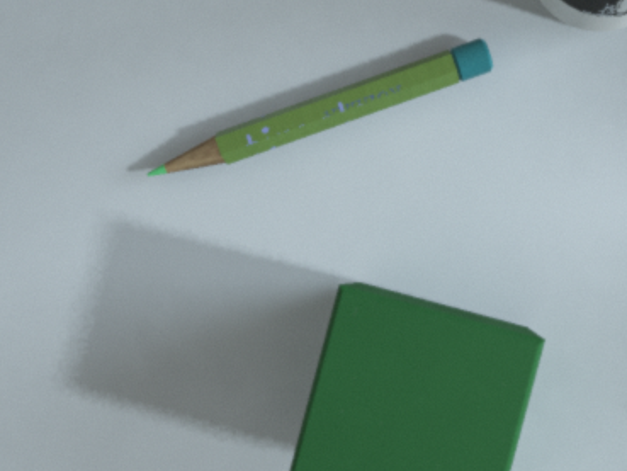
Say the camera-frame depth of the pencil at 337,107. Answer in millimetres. 247 millimetres
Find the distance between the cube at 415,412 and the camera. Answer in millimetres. 199 millimetres
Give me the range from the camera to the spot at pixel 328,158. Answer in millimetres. 256 millimetres
